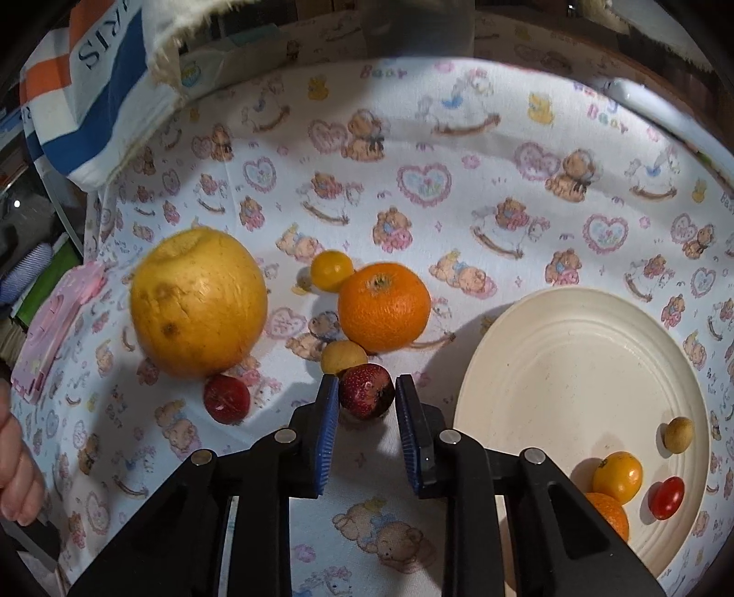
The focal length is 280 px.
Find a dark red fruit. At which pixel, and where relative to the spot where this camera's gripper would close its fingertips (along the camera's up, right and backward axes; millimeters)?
[366,391], offset (1, -1, 10)

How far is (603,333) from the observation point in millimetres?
138

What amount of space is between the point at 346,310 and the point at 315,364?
39 millimetres

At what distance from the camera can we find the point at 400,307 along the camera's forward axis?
136mm

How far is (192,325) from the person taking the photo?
114 millimetres

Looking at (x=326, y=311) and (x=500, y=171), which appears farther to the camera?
(x=326, y=311)

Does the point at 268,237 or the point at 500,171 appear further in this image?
the point at 268,237

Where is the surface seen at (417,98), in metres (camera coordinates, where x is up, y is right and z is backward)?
(0.118, 0.028, -0.124)

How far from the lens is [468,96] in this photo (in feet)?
0.370

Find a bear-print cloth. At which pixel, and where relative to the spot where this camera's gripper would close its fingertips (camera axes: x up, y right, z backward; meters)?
(459,152), offset (0.130, 0.054, -0.013)

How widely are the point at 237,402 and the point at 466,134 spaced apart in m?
0.193

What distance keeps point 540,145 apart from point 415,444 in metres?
0.162

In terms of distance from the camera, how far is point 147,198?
25.1cm

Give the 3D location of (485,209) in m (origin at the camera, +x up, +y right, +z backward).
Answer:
(0.065, 0.077, -0.164)

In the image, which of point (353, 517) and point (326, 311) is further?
point (326, 311)

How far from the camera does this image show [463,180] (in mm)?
155

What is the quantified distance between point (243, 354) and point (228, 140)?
0.176 meters

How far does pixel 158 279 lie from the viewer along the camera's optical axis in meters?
0.108

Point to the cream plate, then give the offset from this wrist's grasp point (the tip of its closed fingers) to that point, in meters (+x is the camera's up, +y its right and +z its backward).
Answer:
(551, 349), offset (0.013, 0.106, -0.009)

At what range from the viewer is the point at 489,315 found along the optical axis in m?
0.171
